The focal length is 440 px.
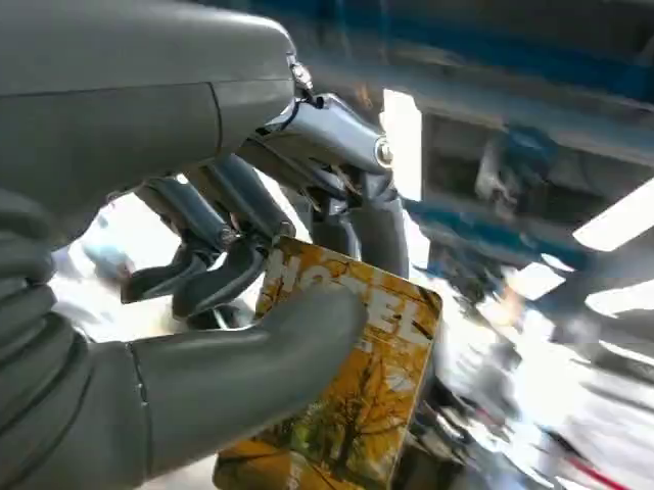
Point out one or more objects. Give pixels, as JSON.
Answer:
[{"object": "card", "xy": [361, 378]}]

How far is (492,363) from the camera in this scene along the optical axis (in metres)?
1.681

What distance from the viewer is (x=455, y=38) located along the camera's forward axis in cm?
151.9

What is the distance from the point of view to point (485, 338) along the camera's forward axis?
5.501 feet

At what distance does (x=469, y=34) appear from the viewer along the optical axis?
151.0 centimetres

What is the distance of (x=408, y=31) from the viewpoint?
5.098 ft

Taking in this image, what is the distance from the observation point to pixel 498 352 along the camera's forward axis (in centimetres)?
168.3
